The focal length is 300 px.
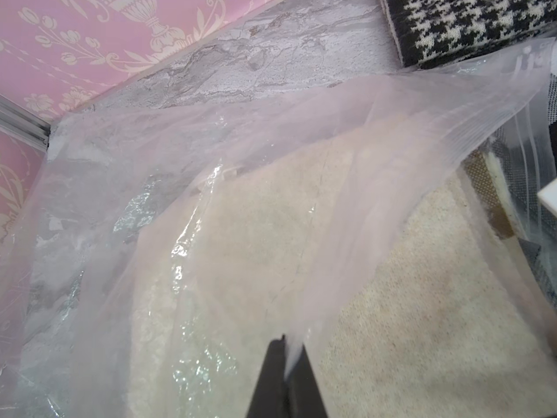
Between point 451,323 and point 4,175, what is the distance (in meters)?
0.692

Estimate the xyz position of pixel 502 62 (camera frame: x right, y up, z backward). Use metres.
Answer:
(0.243, 0.149, -0.303)

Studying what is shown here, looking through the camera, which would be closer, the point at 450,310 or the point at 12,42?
the point at 450,310

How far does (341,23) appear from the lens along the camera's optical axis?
1.318ft

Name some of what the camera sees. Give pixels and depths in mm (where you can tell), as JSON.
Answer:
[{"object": "scarf", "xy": [416, 291], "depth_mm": 185}, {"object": "vacuum bag", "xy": [324, 129]}]

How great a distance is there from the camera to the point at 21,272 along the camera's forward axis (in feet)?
1.519

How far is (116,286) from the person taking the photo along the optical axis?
39.3 centimetres

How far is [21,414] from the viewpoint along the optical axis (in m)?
0.381

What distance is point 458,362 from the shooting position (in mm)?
165

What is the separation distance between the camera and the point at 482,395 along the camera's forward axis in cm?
15.7

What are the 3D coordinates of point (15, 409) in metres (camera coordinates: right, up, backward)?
(-0.314, -0.222, -0.385)

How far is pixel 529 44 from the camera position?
0.973 ft

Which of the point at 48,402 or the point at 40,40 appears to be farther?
the point at 40,40

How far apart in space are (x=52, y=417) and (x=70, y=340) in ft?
0.241

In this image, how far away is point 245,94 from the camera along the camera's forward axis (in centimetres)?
42.2

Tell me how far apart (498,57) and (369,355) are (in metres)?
0.326

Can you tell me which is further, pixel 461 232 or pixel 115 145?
pixel 115 145

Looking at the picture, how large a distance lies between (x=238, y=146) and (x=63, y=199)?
12.01 inches
